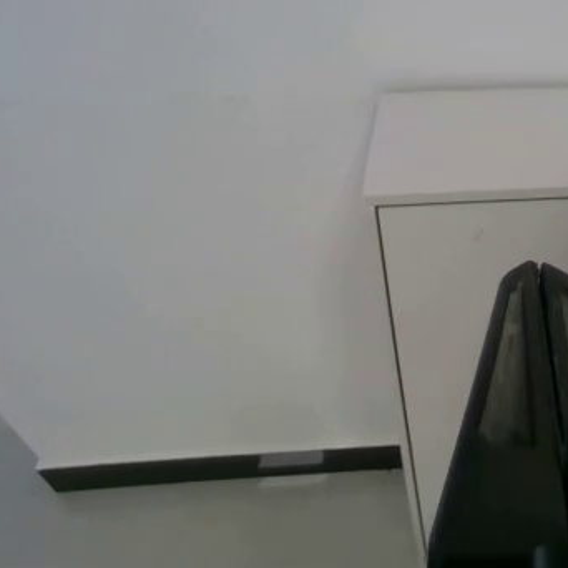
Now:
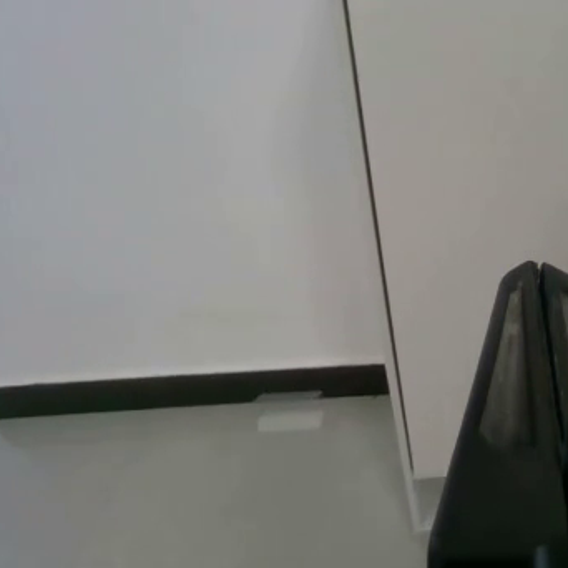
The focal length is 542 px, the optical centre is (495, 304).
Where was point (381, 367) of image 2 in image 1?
[394, 447]
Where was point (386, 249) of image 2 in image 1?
[410, 414]
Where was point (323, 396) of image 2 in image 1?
[339, 470]
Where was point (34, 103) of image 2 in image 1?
[118, 261]
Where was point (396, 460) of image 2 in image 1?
[408, 533]
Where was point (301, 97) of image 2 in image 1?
[336, 252]
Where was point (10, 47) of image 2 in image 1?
[105, 223]
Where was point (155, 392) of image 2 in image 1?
[198, 468]
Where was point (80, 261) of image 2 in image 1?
[143, 371]
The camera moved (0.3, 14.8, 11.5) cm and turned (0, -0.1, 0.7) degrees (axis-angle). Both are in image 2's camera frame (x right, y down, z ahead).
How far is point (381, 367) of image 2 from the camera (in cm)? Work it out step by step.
Same point in image 1: (394, 447)
Lens distortion: small
Corrected for the turn = (394, 447) rotated by (0, 0.1, -0.7) degrees = (397, 448)
Disparity in y = 448 − 367 = 81 px
Pixels from centre = 448 − 304 = 144 px
Depth = (focal length × move down − pixels from centre × move ahead) ÷ disparity = (542 × 14.8 − 144 × 11.5) ÷ 81 = (8021.6 − 1656) ÷ 81 = 6365.6 ÷ 81 = 78.6 cm
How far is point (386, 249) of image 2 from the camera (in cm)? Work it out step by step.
Same point in image 1: (410, 414)
Lens distortion: small
Corrected for the turn = (410, 414) rotated by (0, 0.1, -0.7) degrees = (412, 415)
Disparity in y = 415 − 249 = 166 px
Pixels from centre = 415 − 304 = 111 px
Depth = (focal length × move down − pixels from centre × move ahead) ÷ disparity = (542 × 14.8 − 111 × 11.5) ÷ 166 = (8021.6 − 1276.5) ÷ 166 = 6745.1 ÷ 166 = 40.6 cm
